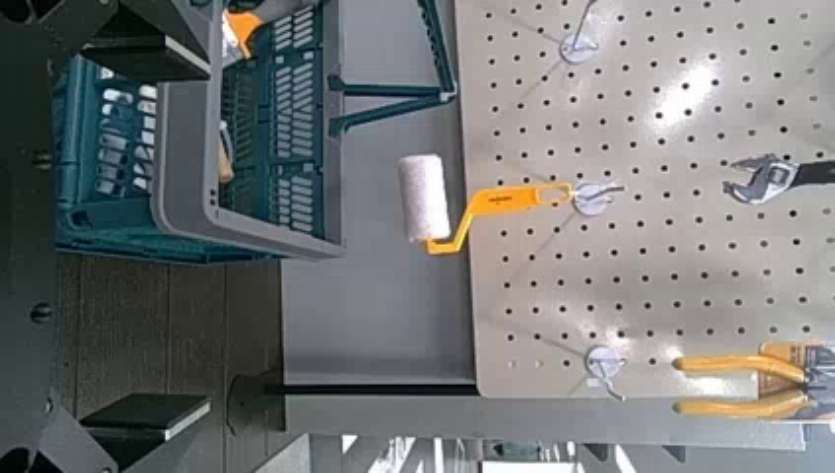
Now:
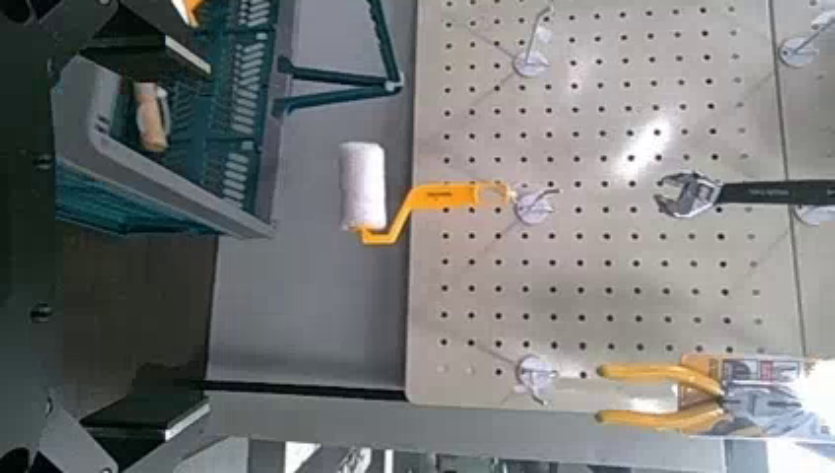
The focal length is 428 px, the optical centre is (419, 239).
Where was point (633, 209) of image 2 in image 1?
[696, 192]
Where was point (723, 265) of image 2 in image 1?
[796, 243]
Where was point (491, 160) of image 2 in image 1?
[544, 154]
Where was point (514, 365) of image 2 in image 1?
[582, 356]
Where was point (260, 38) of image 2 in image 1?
[308, 58]
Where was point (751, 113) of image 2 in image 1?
[823, 78]
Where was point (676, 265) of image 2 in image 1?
[745, 246]
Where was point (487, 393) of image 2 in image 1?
[556, 384]
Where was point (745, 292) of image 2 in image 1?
[820, 270]
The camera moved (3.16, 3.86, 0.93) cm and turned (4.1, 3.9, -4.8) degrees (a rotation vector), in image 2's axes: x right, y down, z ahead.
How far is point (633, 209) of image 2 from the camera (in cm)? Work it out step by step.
In image 1: (696, 192)
Lens distortion: small
Without the rotation = (696, 192) rotated by (-4.1, -3.9, 4.8) degrees = (657, 245)
Shift in y = 245 - 209 = 36 px
Pixels from centre = 245 - 239 = 6 px
Depth = (focal length * move down - pixels from centre * move ahead) / shift = (428 * 3.86 - 6 * 0.93) / 36 = (1652.08 - 5.58) / 36 = 1646.5 / 36 = 45.7 cm
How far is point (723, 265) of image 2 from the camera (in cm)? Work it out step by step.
In image 1: (796, 243)
Lens distortion: small
Without the rotation = (796, 243) rotated by (-4.1, -3.9, 4.8) degrees = (746, 301)
Shift in y = 301 - 265 = 36 px
Pixels from centre = 301 - 239 = 62 px
Depth = (focal length * move down - pixels from centre * move ahead) / shift = (428 * 3.86 - 62 * 0.93) / 36 = (1652.08 - 57.66) / 36 = 1594.42 / 36 = 44.3 cm
